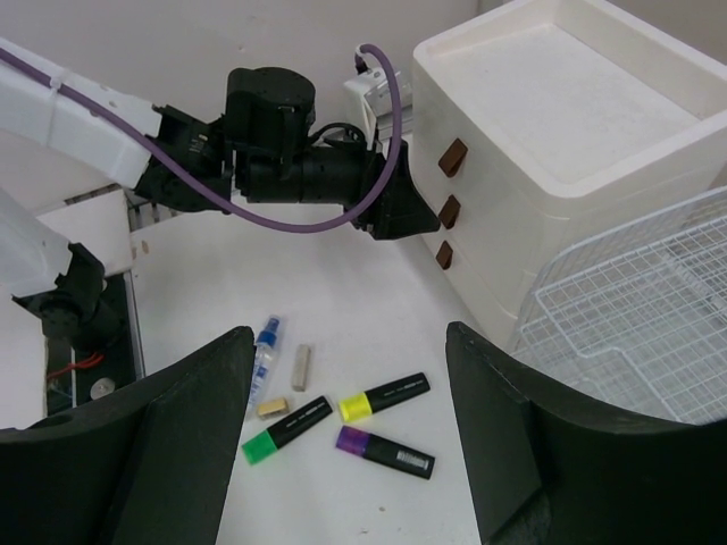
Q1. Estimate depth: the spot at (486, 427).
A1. 10.1 cm.

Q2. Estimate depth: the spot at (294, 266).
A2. 64.4 cm.

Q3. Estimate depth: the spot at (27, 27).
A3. 57.9 cm.

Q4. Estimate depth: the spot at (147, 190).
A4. 38.6 cm.

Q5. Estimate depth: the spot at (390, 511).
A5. 44.8 cm.

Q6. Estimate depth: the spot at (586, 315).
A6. 54.3 cm.

